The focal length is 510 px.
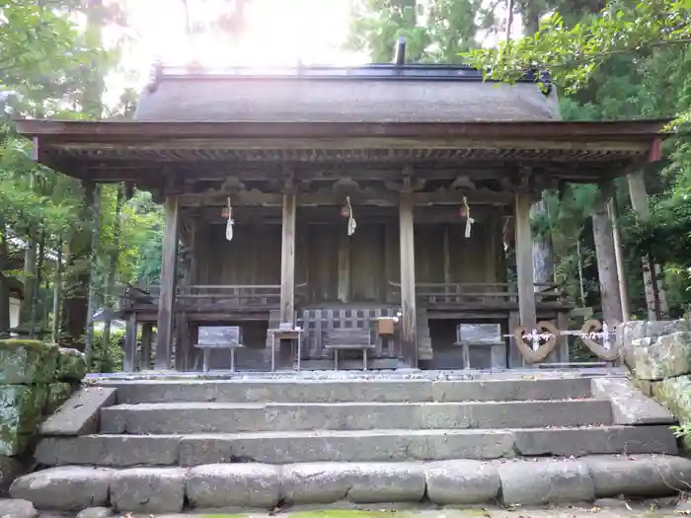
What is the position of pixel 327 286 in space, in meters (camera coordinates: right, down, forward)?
(-0.37, 0.56, 10.41)

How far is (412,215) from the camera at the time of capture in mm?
8430

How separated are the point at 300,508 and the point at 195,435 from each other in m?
1.17

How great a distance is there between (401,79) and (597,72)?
4558mm

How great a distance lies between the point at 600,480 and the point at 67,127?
7.59 metres

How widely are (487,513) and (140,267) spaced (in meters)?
17.4

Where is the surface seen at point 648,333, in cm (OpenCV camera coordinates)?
(293, 72, 496)

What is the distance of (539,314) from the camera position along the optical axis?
934cm

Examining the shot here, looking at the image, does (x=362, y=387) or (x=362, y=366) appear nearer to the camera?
(x=362, y=387)

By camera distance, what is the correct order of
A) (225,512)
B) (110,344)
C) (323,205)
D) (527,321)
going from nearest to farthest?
(225,512) → (527,321) → (323,205) → (110,344)

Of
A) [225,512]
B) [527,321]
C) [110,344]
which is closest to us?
[225,512]

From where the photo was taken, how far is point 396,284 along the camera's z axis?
9.77 m

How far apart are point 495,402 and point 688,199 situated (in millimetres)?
6482

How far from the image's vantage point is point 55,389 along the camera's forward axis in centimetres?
470

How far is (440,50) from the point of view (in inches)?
643

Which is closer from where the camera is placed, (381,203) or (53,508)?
(53,508)

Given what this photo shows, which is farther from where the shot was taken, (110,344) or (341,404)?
(110,344)

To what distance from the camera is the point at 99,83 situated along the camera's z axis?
39.5ft

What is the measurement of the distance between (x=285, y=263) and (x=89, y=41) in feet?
14.0

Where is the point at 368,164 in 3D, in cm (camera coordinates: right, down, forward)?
(39, -159, 860)

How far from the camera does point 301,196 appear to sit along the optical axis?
341 inches

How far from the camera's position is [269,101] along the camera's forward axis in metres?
10.2

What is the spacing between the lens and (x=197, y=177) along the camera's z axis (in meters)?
8.75
